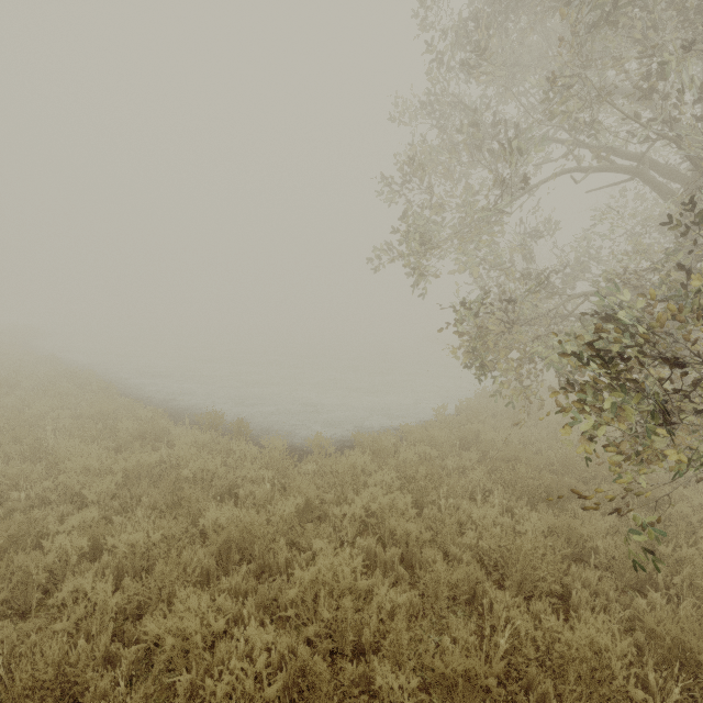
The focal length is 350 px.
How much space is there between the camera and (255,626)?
3.17 meters

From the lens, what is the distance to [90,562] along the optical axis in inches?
164

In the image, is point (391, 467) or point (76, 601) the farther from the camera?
point (391, 467)

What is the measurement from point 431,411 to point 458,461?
544 cm

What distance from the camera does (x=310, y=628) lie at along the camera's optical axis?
326cm

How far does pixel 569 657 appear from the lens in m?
2.77

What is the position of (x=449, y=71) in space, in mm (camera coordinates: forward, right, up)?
(7992, 2235, 6356)

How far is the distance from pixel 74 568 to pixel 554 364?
7.22m

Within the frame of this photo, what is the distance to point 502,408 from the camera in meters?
11.2

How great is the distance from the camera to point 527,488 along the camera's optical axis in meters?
5.70

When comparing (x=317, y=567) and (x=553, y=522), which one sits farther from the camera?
(x=553, y=522)

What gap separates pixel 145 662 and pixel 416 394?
13502 millimetres

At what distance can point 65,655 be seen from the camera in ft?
9.27

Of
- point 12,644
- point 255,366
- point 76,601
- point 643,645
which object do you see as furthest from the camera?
point 255,366

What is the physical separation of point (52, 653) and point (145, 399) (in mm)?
10294

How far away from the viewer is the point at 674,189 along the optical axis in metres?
8.86

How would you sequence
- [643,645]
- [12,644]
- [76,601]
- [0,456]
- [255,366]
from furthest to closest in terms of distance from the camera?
[255,366], [0,456], [76,601], [643,645], [12,644]

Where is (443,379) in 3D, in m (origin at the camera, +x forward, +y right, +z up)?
(20.45, 5.34, -1.63)

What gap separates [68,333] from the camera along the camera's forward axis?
3500cm

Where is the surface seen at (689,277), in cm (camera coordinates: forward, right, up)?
(421, 405, 89)

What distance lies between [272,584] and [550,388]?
19.4 ft

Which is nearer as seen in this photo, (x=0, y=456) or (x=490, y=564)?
(x=490, y=564)
